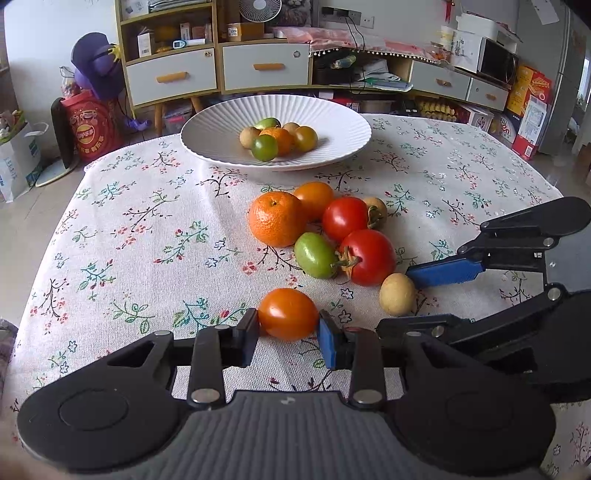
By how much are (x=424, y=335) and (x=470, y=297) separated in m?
0.117

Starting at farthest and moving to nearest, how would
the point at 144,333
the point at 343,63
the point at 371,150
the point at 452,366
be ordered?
1. the point at 343,63
2. the point at 371,150
3. the point at 144,333
4. the point at 452,366

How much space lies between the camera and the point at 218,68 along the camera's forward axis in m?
0.879

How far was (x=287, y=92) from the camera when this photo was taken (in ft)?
3.551

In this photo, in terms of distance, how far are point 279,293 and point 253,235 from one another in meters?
0.076

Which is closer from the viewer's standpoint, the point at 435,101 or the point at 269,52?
the point at 269,52

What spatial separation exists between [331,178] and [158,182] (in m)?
0.183

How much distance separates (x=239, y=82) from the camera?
3.124 feet

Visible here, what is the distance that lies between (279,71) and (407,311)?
1118 mm

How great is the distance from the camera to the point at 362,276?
0.167 metres

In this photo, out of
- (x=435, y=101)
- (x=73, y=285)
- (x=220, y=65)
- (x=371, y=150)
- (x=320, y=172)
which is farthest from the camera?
(x=435, y=101)

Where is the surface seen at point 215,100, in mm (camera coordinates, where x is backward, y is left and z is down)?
(-1048, 317, -670)

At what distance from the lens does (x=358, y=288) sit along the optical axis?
0.598 ft

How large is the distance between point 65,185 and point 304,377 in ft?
4.106

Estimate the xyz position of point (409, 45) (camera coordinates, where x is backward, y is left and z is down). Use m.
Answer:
(-0.995, -0.618, -1.052)

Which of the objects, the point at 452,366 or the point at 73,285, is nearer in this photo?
the point at 452,366

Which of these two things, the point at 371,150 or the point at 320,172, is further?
the point at 371,150

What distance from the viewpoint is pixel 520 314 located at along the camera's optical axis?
8.3cm

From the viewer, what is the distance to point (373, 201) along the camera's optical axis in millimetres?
212

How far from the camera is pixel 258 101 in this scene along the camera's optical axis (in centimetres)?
33.6

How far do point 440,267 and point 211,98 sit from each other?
119.5cm

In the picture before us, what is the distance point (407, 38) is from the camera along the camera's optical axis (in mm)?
1109

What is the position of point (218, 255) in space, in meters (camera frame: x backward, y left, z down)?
(-0.201, 0.051, 0.002)
